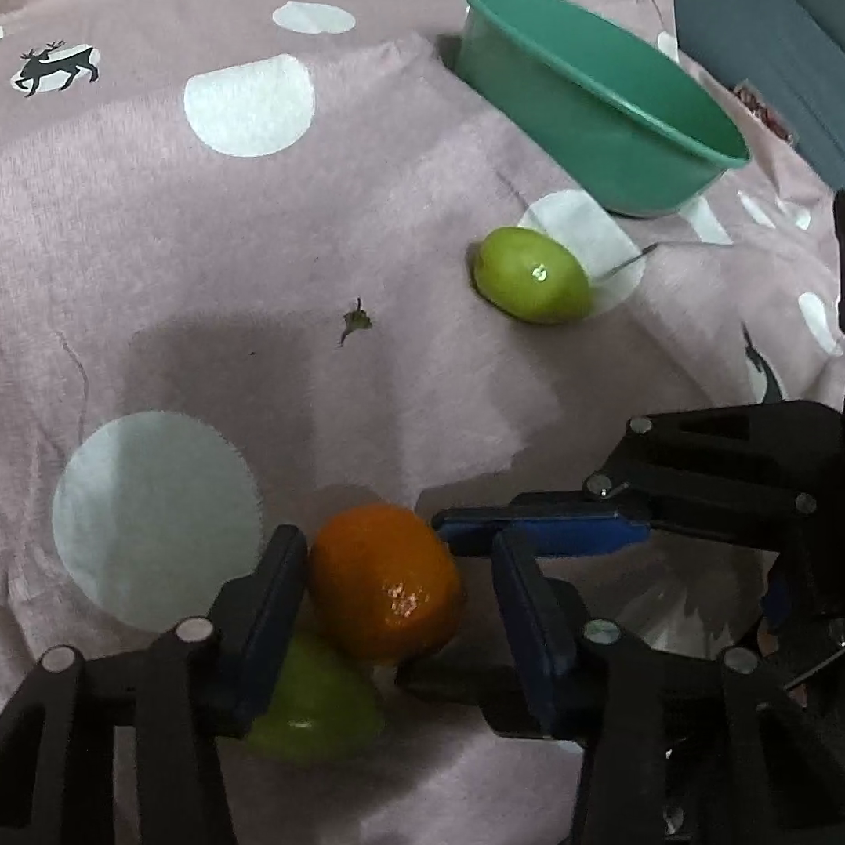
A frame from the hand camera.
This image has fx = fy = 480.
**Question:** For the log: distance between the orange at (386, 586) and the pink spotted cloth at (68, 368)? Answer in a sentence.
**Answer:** The direct distance between the orange at (386, 586) and the pink spotted cloth at (68, 368) works out to 129 mm.

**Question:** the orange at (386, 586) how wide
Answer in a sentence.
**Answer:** The real width of the orange at (386, 586) is roughly 35 mm.

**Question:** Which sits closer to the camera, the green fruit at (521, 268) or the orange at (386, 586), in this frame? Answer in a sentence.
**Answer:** Between the green fruit at (521, 268) and the orange at (386, 586), the one closer to the camera is the orange.

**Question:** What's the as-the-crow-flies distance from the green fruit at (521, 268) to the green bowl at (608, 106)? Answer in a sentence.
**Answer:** A straight line from the green fruit at (521, 268) to the green bowl at (608, 106) would be 101 mm long.

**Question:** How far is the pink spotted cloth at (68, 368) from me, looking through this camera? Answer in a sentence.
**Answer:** The estimated depth of the pink spotted cloth at (68, 368) from the camera is 136 mm.

